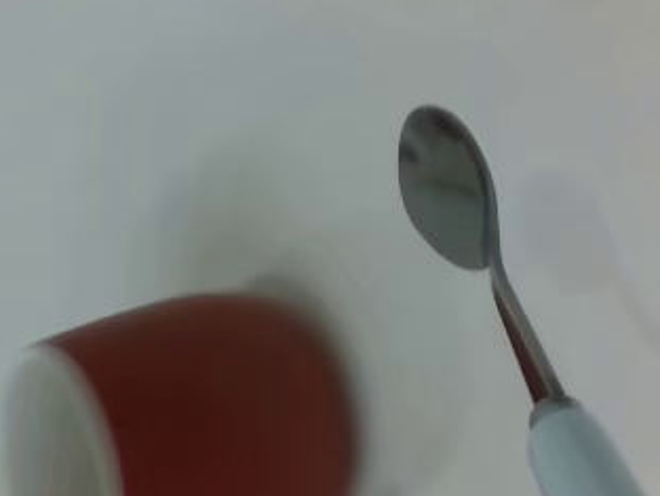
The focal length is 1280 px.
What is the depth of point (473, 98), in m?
0.33
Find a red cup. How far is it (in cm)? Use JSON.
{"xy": [180, 435], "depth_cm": 35.5}
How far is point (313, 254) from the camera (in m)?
0.40
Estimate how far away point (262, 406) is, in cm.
37.3
